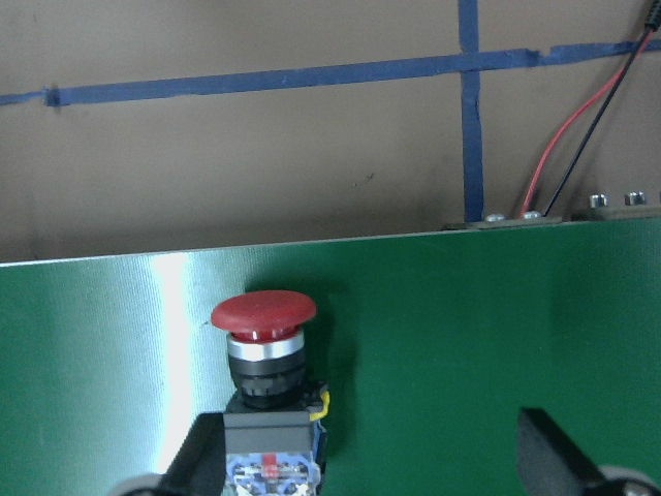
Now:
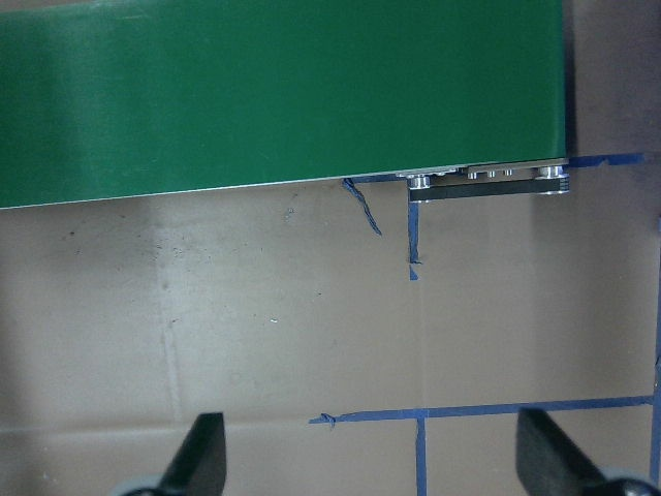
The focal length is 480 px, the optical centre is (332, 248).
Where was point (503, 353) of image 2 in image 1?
out of view
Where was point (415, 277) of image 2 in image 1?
out of view
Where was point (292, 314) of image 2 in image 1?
out of view
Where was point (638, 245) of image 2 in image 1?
out of view
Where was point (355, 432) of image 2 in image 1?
out of view
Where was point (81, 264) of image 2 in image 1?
out of view
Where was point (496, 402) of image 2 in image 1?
out of view
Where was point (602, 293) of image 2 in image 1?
out of view
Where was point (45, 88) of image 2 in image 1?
out of view
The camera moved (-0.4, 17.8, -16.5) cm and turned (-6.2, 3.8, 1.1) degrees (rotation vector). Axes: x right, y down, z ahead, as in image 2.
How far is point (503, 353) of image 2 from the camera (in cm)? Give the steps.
Same point in image 1: out of view, so can't triangulate
Estimated depth ≈ 47.4 cm
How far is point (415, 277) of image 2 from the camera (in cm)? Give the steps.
Same point in image 1: out of view, so can't triangulate
Estimated depth ≈ 46.5 cm
